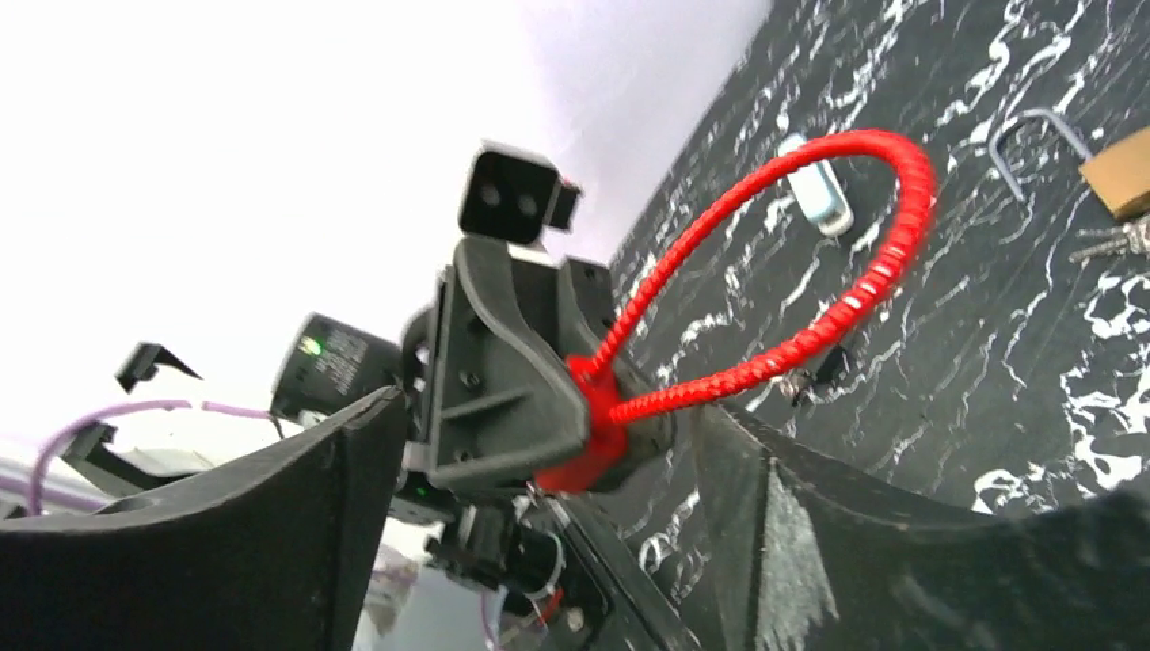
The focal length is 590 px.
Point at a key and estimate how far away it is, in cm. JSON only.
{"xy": [1119, 238], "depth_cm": 34.5}
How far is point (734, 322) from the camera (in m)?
0.574
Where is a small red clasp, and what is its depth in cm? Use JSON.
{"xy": [568, 478], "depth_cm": 17.9}
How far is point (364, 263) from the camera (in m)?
0.755
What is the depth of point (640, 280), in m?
0.750
